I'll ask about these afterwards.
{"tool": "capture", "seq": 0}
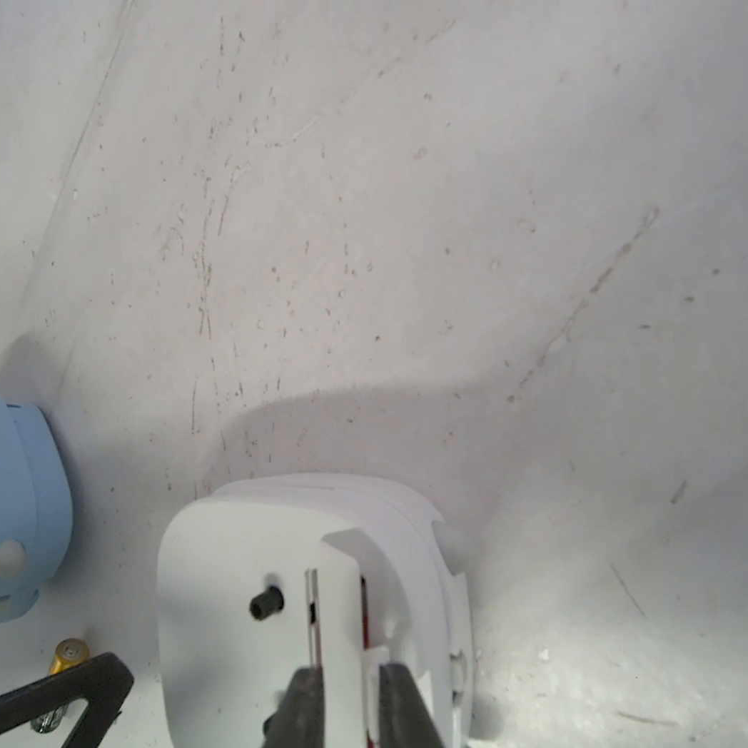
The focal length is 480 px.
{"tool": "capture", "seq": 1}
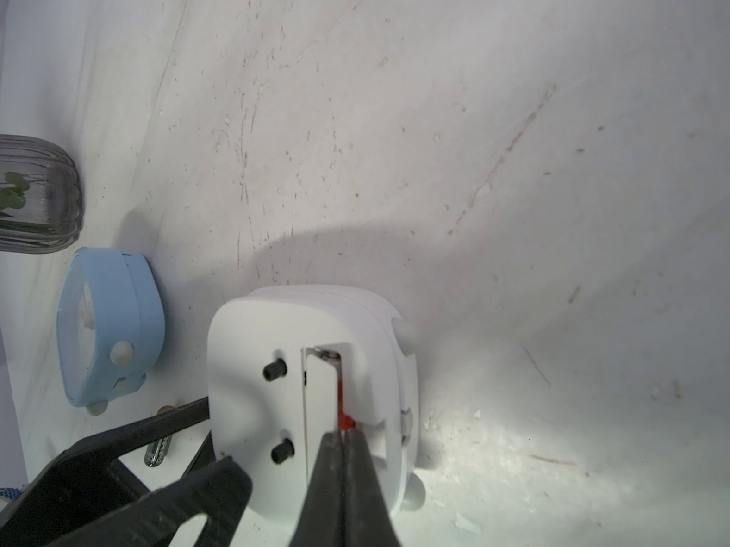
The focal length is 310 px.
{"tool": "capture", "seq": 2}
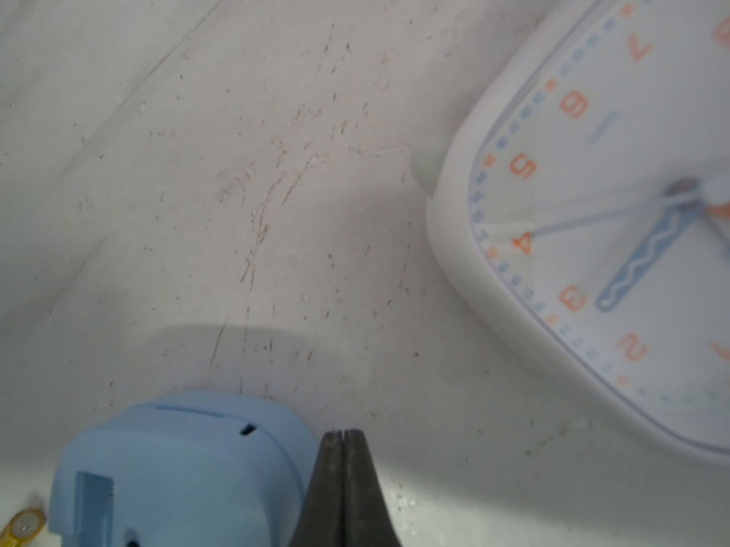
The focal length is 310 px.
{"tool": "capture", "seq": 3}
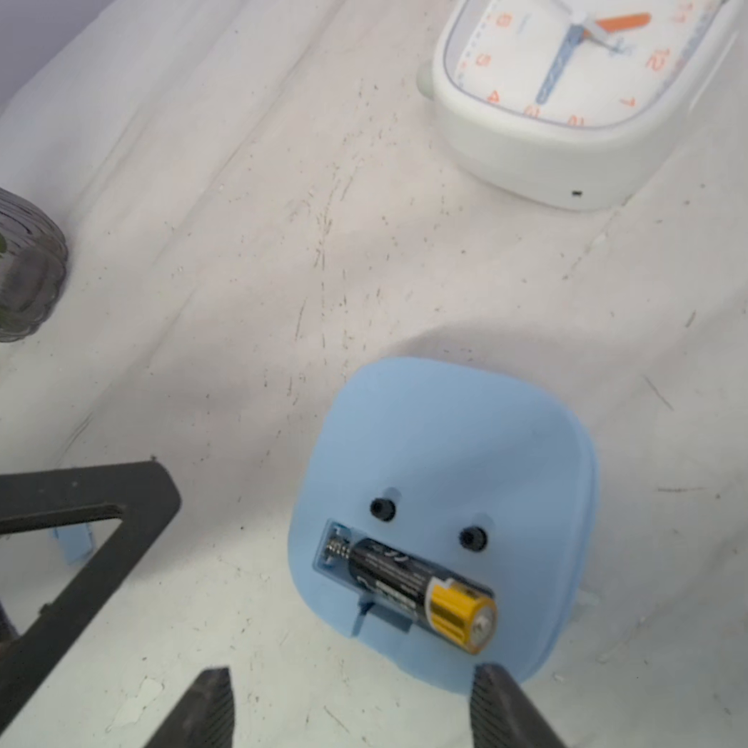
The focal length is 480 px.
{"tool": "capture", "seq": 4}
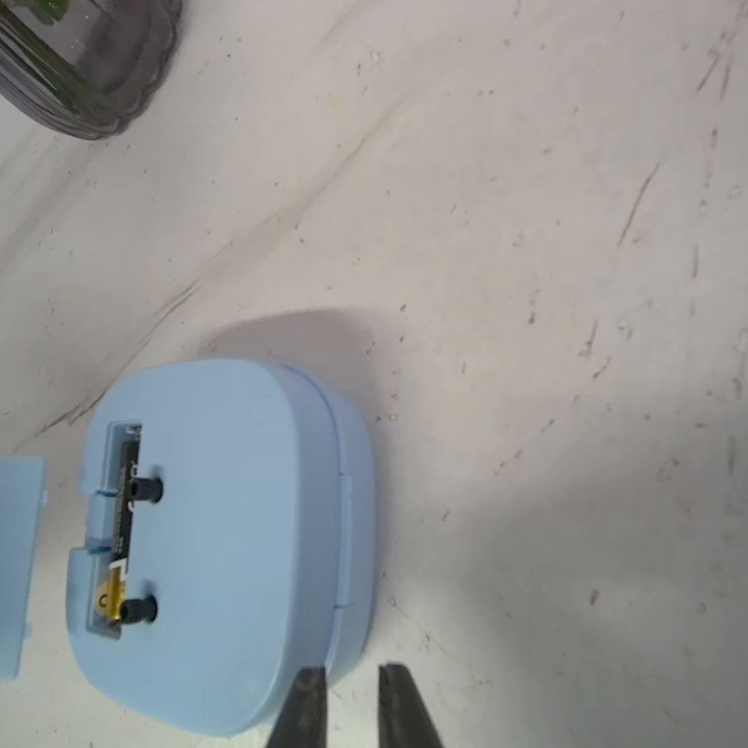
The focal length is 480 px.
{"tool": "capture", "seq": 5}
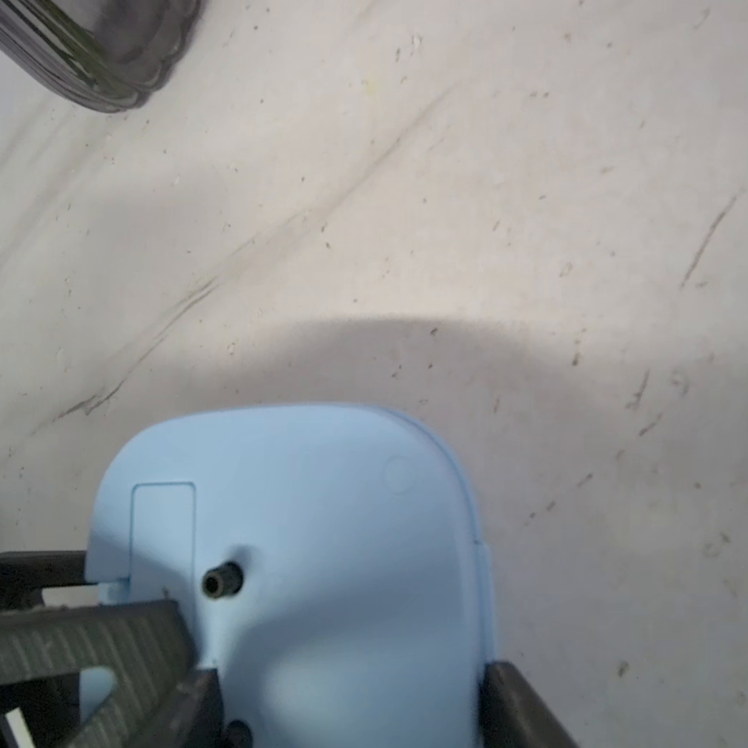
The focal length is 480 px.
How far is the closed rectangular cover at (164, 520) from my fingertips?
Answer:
52 millimeters
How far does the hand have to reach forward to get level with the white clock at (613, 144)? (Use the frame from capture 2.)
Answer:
12 millimeters
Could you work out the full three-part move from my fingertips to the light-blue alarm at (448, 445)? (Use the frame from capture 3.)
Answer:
31 millimeters right, 13 millimeters up, 69 millimeters forward
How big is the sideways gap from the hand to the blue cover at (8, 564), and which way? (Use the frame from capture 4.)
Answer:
96 millimeters left
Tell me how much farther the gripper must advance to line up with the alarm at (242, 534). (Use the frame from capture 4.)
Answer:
29 millimeters
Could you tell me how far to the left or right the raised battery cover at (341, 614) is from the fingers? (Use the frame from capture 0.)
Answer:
2 millimeters left
